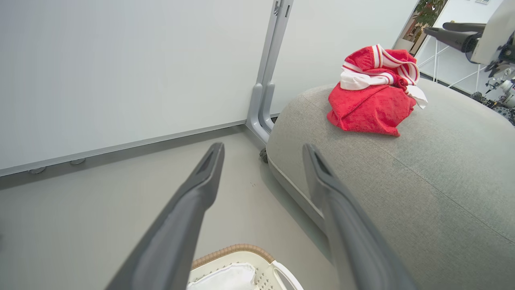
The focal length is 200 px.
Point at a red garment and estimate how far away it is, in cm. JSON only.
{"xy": [371, 109], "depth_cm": 37.8}
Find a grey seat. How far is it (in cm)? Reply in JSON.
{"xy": [428, 178], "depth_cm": 33.0}
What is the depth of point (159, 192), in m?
0.549
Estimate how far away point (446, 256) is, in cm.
29.9
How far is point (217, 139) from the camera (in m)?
0.780
